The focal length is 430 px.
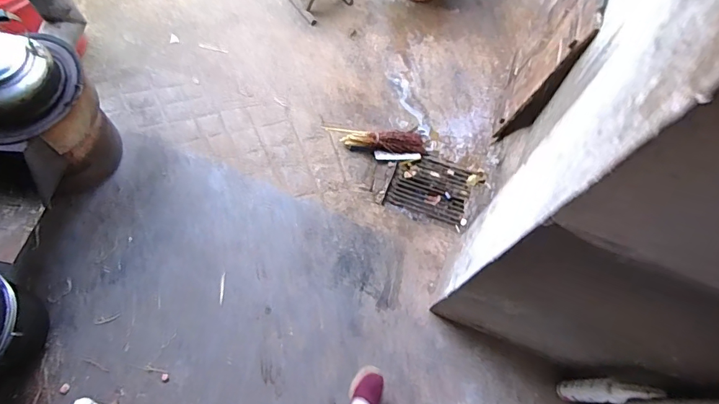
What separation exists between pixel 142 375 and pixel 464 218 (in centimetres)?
128.9

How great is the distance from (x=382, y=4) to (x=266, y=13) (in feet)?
1.869

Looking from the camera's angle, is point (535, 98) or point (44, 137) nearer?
point (44, 137)

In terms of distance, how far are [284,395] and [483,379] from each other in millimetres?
618

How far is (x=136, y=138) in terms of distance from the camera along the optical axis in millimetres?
1620

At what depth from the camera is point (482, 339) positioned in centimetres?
135.5

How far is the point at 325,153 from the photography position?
5.657ft

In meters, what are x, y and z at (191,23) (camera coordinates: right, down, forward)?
(-0.827, -0.868, 2.064)

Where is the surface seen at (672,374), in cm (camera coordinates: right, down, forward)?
(67.0, 37.6, 96.8)

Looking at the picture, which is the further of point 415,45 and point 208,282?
point 415,45

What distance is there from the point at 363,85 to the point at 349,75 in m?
0.081

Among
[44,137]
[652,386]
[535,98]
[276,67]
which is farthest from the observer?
[276,67]

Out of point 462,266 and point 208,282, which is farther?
point 208,282

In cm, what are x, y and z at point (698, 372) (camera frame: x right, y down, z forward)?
(66.6, 34.0, 89.4)

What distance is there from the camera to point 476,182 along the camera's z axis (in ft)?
5.893

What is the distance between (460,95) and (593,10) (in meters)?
0.659

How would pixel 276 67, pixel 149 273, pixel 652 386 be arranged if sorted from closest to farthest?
pixel 652 386, pixel 149 273, pixel 276 67

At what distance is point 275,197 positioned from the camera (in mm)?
1529

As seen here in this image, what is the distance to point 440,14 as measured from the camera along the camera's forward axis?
85.34 inches

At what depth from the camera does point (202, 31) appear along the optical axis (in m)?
2.039

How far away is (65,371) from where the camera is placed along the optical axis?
1.260m

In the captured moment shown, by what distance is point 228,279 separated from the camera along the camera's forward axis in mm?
1389

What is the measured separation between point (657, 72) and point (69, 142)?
1.460 m
